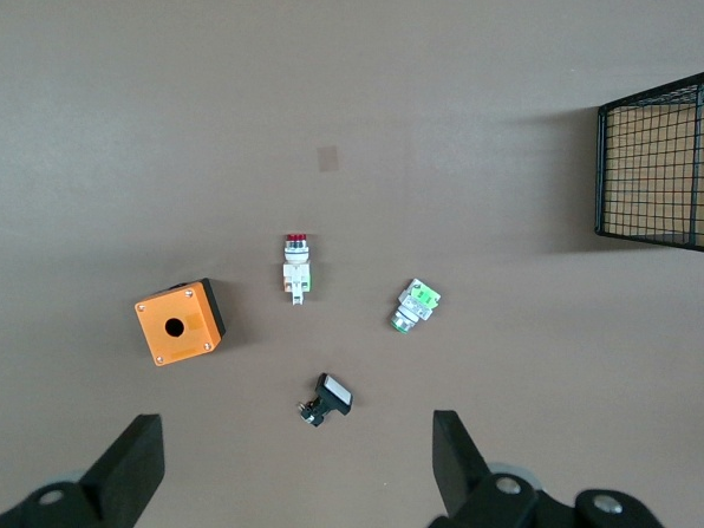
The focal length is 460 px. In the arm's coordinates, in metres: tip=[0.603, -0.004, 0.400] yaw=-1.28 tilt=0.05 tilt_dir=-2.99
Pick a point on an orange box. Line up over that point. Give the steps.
Orange box: pixel (180, 318)
Going straight down, the gripper lands at: (323, 254)
Offset right in the picture ≈ -0.162 m
Offset up in the picture ≈ -0.059 m
Picture right, in the arm's axes = (cos(yaw), sin(yaw)) = (cos(-1.28), sin(-1.28)) = (0.287, -0.958)
Picture up, in the arm's axes = (-sin(yaw), cos(yaw)) = (0.958, 0.287)
Move = offset right × picture right + offset up × picture up = -0.162 × (0.287, -0.958) + (-0.059) × (0.958, 0.287) = (-0.103, 0.138) m
Target = tip + move = (0.603, -0.004) + (-0.103, 0.138) = (0.500, 0.134) m
Distance to move = √((-0.103)² + 0.138²) = 0.172 m
Lined up before moving (within 0.02 m)? 0.172 ≥ 0.02, so no
